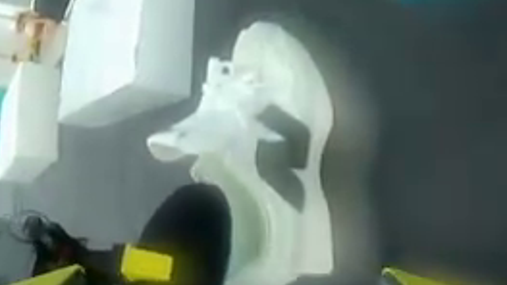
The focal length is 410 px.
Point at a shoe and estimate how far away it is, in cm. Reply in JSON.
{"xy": [257, 131], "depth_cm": 38.0}
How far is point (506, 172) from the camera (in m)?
0.27
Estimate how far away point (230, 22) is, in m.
0.56
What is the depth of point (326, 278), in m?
0.39
